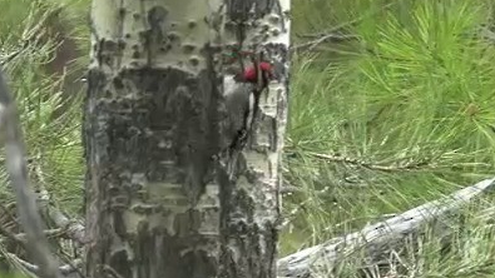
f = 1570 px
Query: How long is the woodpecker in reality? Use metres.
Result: 0.20m or so.
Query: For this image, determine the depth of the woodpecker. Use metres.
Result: I'd say 3.49m.
